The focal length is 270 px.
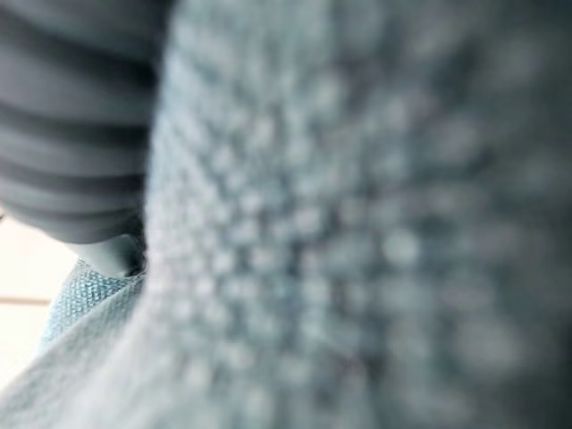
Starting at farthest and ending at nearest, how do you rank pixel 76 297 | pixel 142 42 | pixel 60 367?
pixel 76 297 > pixel 60 367 > pixel 142 42

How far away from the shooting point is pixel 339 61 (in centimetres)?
6.4

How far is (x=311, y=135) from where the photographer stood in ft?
0.225

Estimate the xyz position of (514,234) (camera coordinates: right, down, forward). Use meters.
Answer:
(0.039, 0.002, 0.045)

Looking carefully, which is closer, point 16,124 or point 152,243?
point 16,124

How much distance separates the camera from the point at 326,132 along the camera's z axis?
68 millimetres

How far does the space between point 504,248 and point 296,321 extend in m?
0.038

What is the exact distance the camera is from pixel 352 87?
6.5 centimetres

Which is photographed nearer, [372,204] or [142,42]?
[142,42]

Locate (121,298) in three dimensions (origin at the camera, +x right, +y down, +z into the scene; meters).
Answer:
(-0.045, 0.021, 0.077)

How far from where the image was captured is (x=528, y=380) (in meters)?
0.042

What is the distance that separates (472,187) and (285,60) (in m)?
0.054

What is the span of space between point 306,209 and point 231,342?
4.0 centimetres

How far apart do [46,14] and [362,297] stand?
62 millimetres

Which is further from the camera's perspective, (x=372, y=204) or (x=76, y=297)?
(x=76, y=297)

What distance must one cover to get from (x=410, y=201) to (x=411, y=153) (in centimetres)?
1.2

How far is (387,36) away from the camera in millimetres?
61

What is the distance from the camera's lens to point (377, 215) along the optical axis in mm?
68

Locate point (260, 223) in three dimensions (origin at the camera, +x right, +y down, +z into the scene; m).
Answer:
(-0.005, 0.000, 0.067)

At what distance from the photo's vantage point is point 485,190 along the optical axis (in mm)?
62

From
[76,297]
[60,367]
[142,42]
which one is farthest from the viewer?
[76,297]

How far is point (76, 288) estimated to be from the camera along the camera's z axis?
105mm

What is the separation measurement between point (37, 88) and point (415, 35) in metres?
0.072
